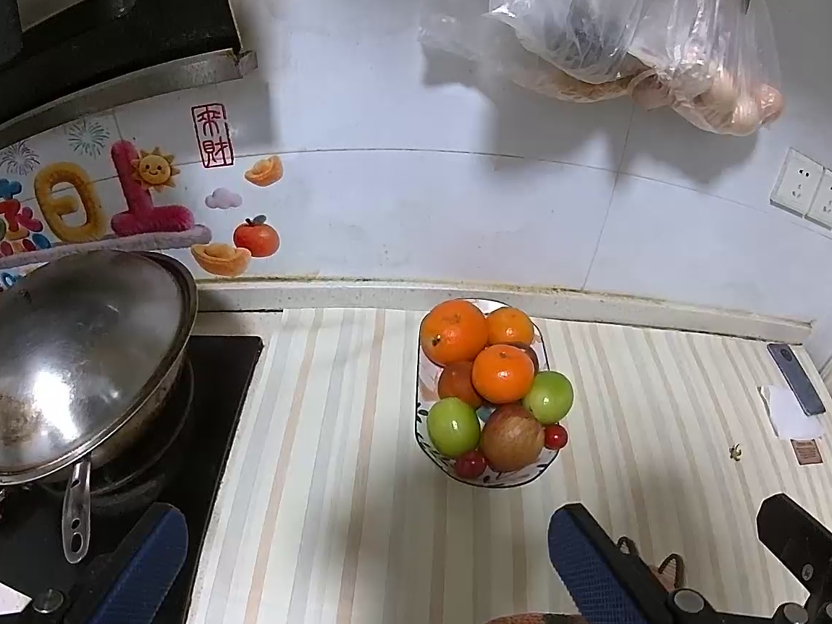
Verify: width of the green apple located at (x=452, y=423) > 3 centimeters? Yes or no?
yes
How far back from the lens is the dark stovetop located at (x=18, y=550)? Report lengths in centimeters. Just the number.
37.9
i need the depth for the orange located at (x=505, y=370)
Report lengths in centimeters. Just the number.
41.6
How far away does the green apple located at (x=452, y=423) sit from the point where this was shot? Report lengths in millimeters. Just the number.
424
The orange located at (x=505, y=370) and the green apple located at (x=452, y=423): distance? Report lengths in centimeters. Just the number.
7.2
